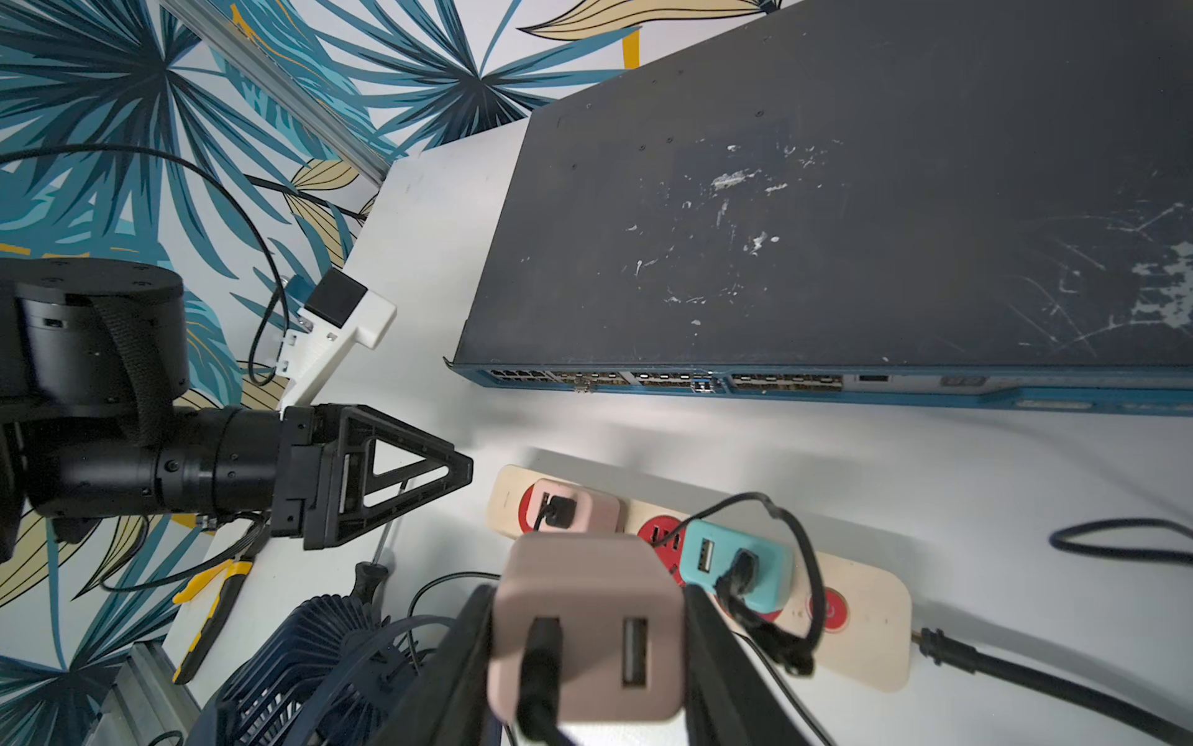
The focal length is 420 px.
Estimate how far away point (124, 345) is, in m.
0.193
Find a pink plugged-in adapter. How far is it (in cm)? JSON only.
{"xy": [594, 581], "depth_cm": 8.3}
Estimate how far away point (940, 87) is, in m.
0.243
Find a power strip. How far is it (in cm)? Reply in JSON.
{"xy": [863, 651], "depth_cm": 18.3}
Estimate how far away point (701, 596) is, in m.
0.088
